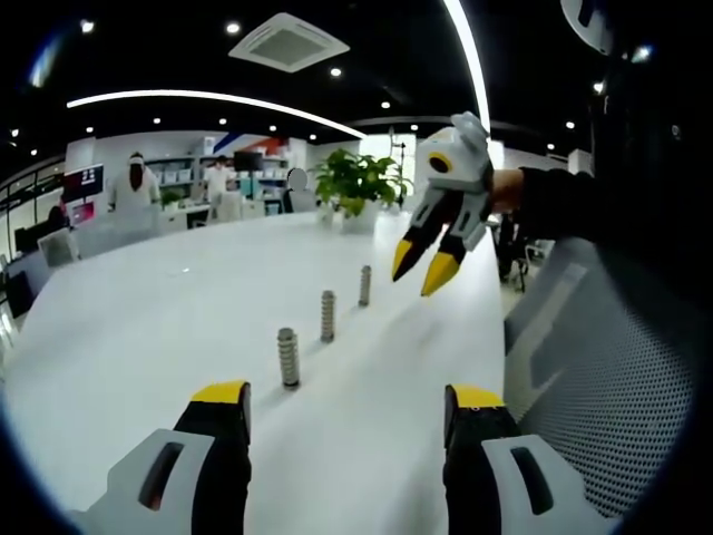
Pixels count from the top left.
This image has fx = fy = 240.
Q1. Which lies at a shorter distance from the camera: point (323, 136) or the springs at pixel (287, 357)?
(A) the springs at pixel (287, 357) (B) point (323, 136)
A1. A

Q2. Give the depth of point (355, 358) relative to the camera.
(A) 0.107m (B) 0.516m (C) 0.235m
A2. C

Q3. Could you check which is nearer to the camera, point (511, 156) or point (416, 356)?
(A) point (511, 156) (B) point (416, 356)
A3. B

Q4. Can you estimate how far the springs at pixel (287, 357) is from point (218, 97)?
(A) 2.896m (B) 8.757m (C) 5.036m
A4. C

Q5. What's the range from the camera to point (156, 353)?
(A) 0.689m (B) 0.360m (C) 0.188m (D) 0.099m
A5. C

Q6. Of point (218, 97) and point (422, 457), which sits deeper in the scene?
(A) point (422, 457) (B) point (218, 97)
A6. B

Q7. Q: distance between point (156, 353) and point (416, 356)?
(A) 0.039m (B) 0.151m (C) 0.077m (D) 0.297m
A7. D

